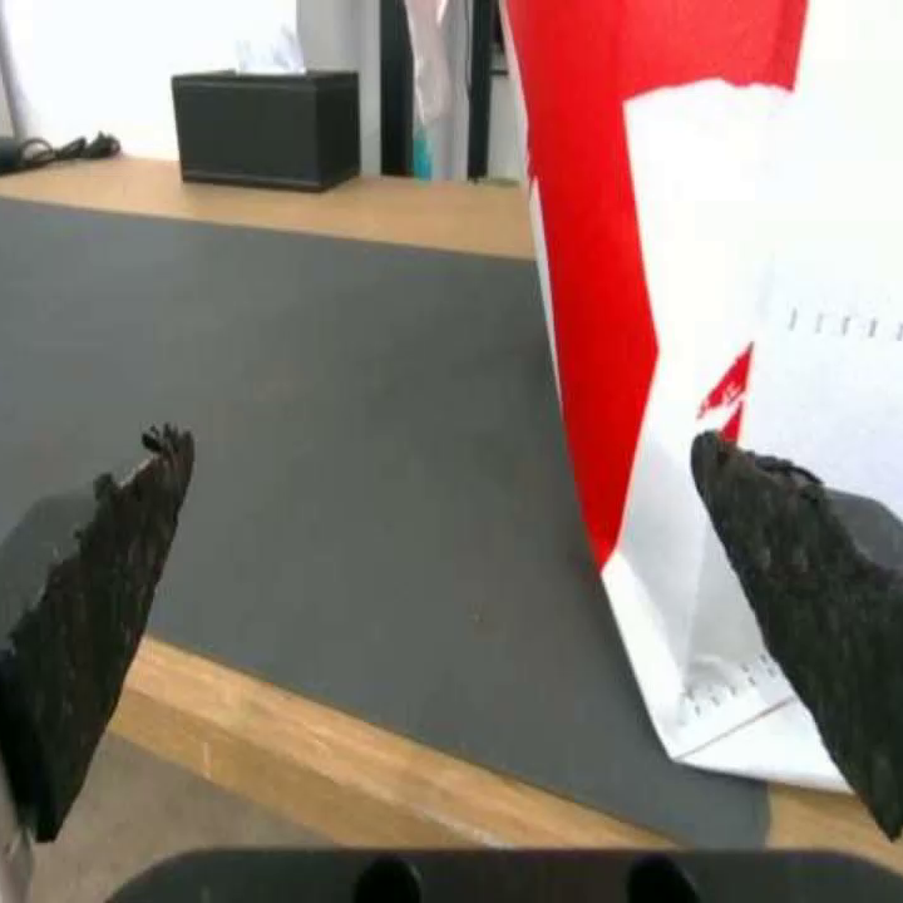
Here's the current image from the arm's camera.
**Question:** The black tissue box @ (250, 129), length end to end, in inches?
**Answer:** Somewhere around 9 in.

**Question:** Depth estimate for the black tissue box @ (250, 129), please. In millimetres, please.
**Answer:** Its depth is about 732 mm.

